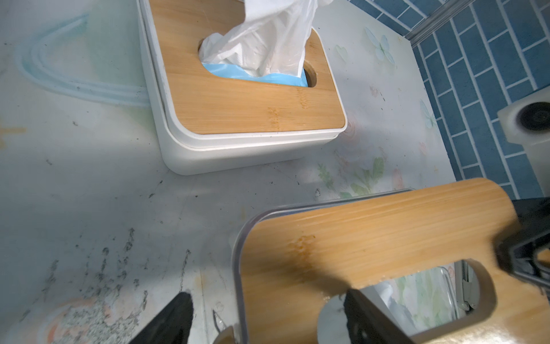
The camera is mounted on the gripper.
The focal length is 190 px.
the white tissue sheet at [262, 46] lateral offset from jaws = 4 mm to the left
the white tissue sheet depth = 131 mm
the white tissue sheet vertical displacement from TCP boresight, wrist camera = 107 mm up
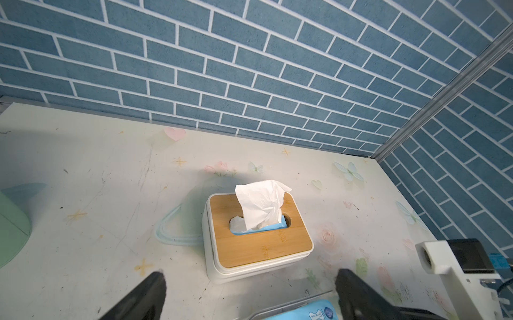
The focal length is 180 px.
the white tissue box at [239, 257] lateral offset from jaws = 16 mm to the left
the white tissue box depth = 262 mm
